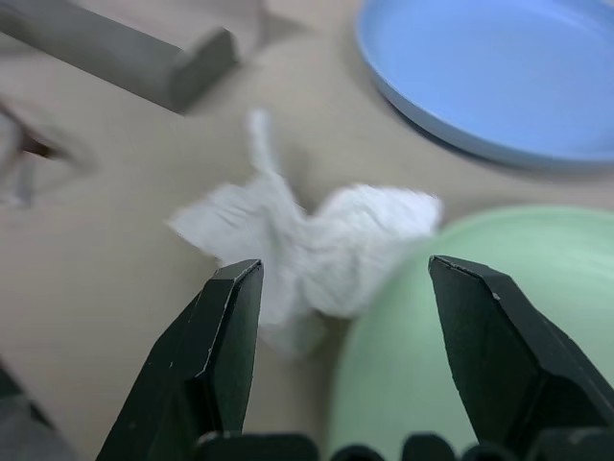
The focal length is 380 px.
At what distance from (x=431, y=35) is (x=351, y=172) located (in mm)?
137

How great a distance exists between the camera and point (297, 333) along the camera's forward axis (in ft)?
0.463

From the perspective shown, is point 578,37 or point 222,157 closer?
point 222,157

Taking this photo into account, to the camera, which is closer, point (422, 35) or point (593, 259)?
point (593, 259)

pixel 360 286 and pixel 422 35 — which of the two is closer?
pixel 360 286

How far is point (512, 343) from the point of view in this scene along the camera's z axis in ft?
0.221

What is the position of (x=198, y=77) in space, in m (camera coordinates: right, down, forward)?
(-0.057, -0.084, 0.205)

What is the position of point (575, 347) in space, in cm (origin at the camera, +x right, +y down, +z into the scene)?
(4.7, 2.0, 6.5)

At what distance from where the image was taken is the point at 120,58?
194mm

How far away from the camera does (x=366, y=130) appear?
0.683 ft

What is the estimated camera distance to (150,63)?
191 millimetres

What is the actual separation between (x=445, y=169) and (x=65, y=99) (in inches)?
8.35

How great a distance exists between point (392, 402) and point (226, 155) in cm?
13.6

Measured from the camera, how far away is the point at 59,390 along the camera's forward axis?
0.436 ft

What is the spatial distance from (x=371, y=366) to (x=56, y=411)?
0.365ft

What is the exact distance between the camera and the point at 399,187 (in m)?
0.187

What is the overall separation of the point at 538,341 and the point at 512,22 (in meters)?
0.287

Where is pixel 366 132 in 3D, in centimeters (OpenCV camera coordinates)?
(3.5, -5.4, 20.7)

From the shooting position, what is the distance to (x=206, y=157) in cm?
19.2

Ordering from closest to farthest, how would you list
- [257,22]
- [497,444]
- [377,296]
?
[497,444]
[377,296]
[257,22]

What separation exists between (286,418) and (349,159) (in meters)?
0.125

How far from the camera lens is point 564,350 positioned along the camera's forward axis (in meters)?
0.064

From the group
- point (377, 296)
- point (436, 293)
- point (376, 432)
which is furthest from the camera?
point (377, 296)
